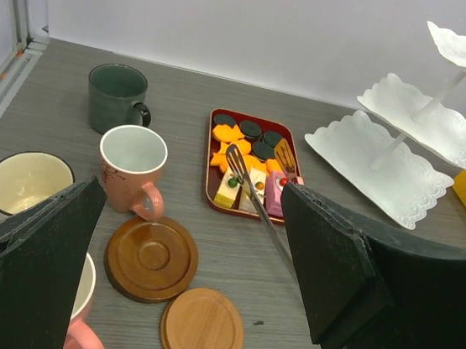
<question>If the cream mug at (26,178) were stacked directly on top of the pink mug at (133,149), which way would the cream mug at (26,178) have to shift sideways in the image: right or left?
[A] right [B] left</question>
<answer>A</answer>
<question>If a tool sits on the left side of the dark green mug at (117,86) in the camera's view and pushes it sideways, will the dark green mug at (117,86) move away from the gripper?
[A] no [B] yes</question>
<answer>A</answer>
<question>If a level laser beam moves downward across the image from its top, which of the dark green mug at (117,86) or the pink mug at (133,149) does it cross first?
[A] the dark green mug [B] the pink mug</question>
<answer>A</answer>
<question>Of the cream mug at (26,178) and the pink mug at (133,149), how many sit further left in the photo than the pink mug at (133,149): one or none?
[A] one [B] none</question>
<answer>A</answer>
